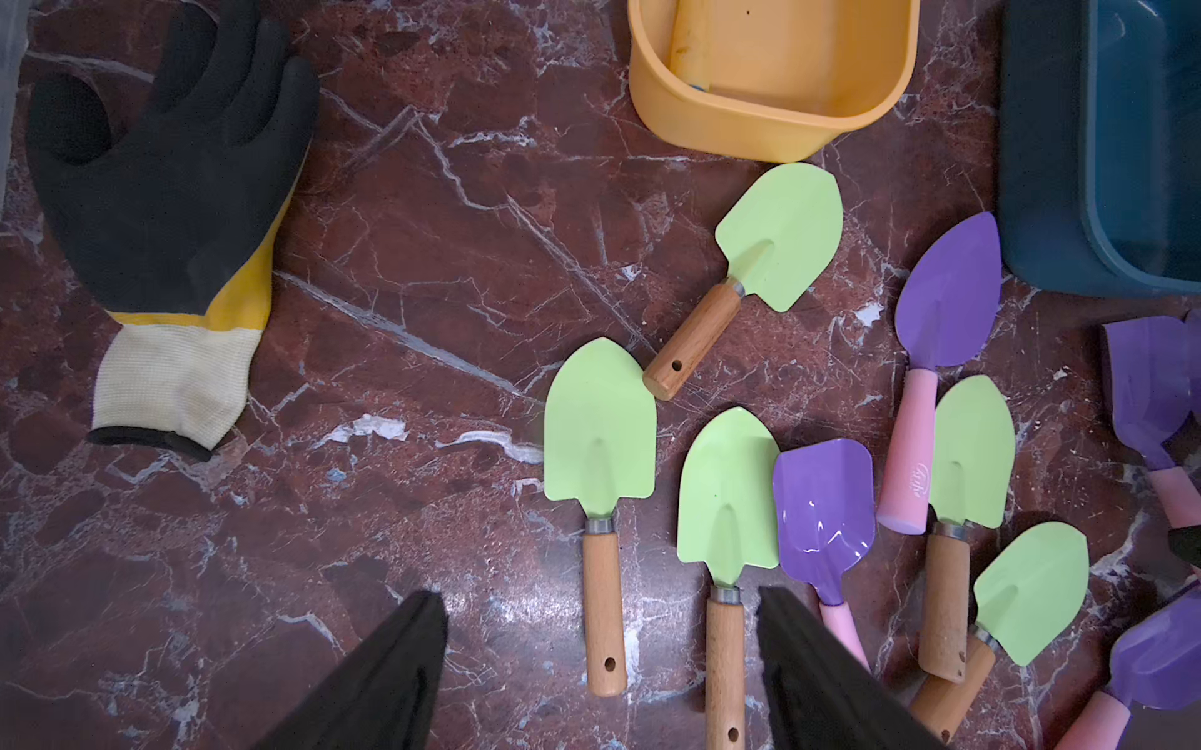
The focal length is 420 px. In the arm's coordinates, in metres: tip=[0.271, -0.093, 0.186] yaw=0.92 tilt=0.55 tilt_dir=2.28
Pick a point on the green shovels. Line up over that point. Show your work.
Green shovels: pixel (598, 423)
Spot straight below the gripper: (563, 478)
Offset right in the image ≈ 0.023 m
Offset up in the image ≈ 0.031 m
Image right, in the arm's axes = (cos(yaw), sin(yaw)) = (cos(0.92), sin(0.92)) = (0.606, 0.796)
Image up, in the arm's axes = (-sin(yaw), cos(yaw)) = (-0.796, 0.606)
Move = offset right × image right + offset up × image up = 0.023 × (0.606, 0.796) + 0.031 × (-0.796, 0.606) = (-0.011, 0.037) m
New position = tip + move = (0.271, -0.093) + (-0.011, 0.037) = (0.260, -0.056) m
Length of the move = √((-0.011)² + 0.037²) = 0.039 m
Lined up to begin with (within 0.02 m)? 0.039 ≥ 0.02, so no
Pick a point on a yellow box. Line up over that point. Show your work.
Yellow box: pixel (765, 140)
Spot straight below the gripper: (563, 478)
Offset right in the image ≈ 0.120 m
Offset up in the image ≈ 0.191 m
Image right, in the arm's axes = (cos(yaw), sin(yaw)) = (cos(0.92), sin(0.92)) = (0.606, 0.796)
Image up, in the arm's axes = (-sin(yaw), cos(yaw)) = (-0.796, 0.606)
Move = offset right × image right + offset up × image up = 0.120 × (0.606, 0.796) + 0.191 × (-0.796, 0.606) = (-0.079, 0.211) m
New position = tip + move = (0.271, -0.093) + (-0.079, 0.211) = (0.192, 0.118) m
Length of the move = √((-0.079)² + 0.211²) = 0.225 m
Lined up to begin with (within 0.02 m)? 0.225 ≥ 0.02, so no
